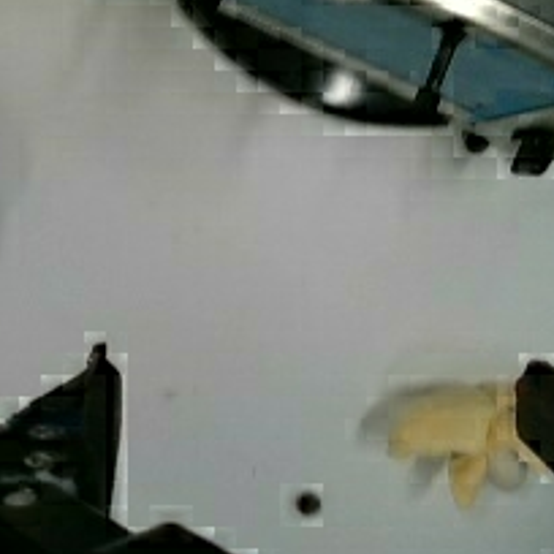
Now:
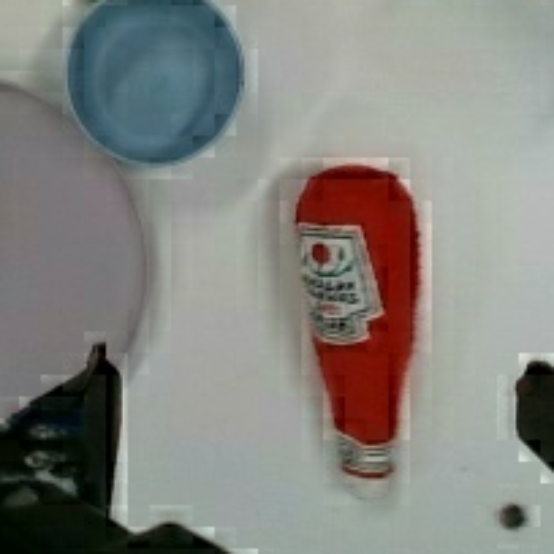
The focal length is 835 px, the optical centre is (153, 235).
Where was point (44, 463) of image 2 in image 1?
on the gripper
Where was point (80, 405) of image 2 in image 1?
on the gripper
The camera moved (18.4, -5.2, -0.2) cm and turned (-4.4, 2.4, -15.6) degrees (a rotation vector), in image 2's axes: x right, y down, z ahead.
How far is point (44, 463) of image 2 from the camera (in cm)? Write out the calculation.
Same point in image 1: it moves with the camera, so can't triangulate
Depth by eye ≈ 11.2 cm
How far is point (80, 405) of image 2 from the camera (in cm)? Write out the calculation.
Same point in image 1: it moves with the camera, so can't triangulate
Depth by eye ≈ 13.1 cm
